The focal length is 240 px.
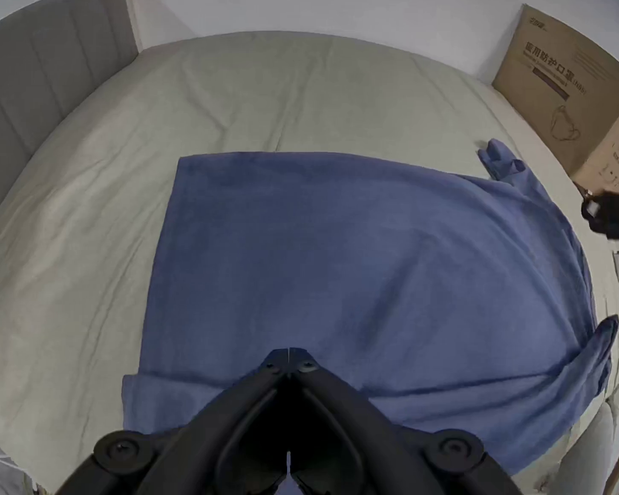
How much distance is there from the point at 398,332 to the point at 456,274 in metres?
0.092

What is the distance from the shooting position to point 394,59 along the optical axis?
561mm

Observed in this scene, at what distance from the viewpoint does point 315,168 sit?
0.259 m

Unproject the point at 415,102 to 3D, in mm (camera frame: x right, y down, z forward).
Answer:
(215, -283, 397)

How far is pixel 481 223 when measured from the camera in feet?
0.839

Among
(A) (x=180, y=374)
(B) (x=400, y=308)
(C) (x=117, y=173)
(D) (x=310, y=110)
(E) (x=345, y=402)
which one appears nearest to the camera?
(E) (x=345, y=402)

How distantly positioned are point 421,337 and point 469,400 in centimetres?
7.7

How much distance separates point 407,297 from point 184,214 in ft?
0.715

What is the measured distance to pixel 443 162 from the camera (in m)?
0.304

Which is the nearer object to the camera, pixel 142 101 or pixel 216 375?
pixel 216 375

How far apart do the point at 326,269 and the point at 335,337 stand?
0.184 feet

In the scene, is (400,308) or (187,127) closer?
(400,308)

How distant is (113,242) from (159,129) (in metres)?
0.191

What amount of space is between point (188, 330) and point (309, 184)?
0.587 feet

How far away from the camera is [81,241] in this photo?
0.593 ft

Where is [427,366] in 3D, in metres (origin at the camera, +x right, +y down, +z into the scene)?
(0.098, 0.096, 0.169)

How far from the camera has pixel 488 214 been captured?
266 millimetres

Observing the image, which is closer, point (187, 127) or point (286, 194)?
point (286, 194)

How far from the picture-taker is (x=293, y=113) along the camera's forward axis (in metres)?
0.314

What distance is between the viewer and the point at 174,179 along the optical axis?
0.231 metres

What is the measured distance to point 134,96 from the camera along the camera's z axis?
1.106 feet

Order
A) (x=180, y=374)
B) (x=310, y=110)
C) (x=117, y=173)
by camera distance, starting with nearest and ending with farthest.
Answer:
(x=180, y=374) → (x=117, y=173) → (x=310, y=110)

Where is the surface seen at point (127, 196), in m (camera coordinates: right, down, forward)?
(-0.201, -0.059, 0.215)
